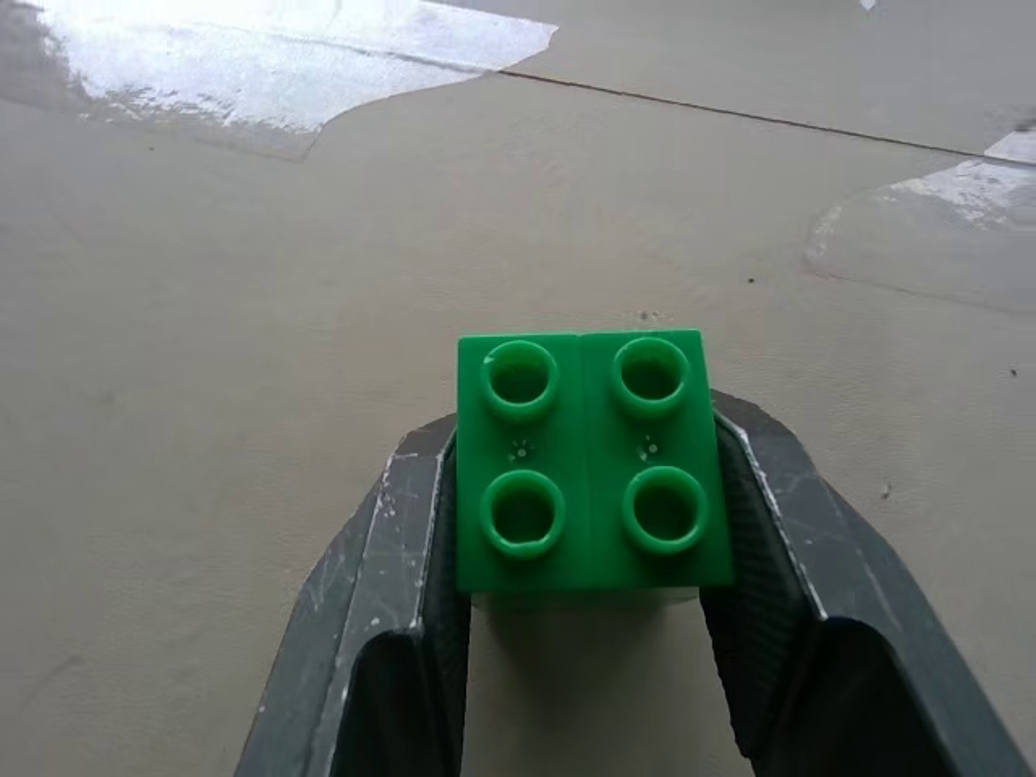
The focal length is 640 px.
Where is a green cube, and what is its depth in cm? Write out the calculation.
Position in the image: (591, 489)
Edges: (457, 469), (718, 463)
Span in the image = sqrt((718 - 457)^2 + (469 - 463)^2) = 261 px
Actual span: about 3.1 cm
Depth = focal length * actual span / span in the image = 640 * 3.1 / 261 = 7.6 cm
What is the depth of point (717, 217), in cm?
14.2
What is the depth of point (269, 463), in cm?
11.4
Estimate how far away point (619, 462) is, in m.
0.076
